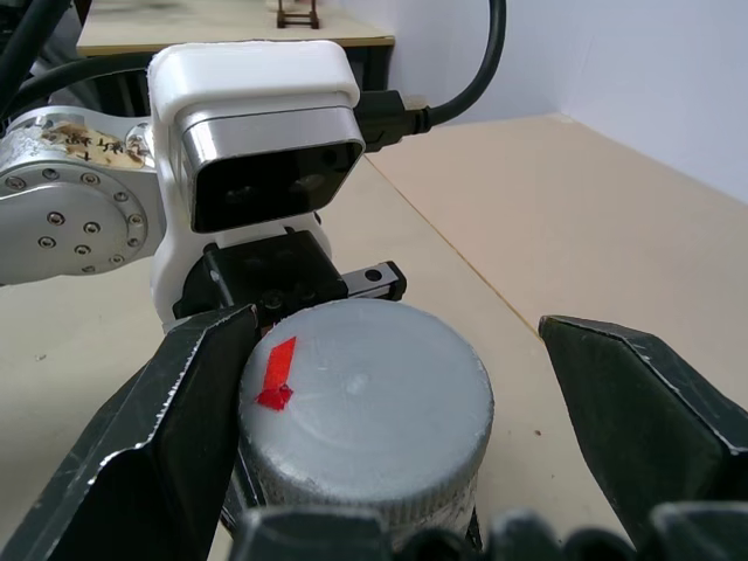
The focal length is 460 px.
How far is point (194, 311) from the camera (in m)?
0.15
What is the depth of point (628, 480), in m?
0.07
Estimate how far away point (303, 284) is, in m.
0.14
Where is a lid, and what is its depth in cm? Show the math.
Pixel: (365, 402)
Edges: (238, 405), (489, 431)
Apparent size = sqrt((489 - 238)^2 + (431 - 405)^2) = 252 px
Actual size ≈ 4.2 cm
Depth = focal length * actual size / apparent size = 460 * 4.2 / 252 = 7.7 cm
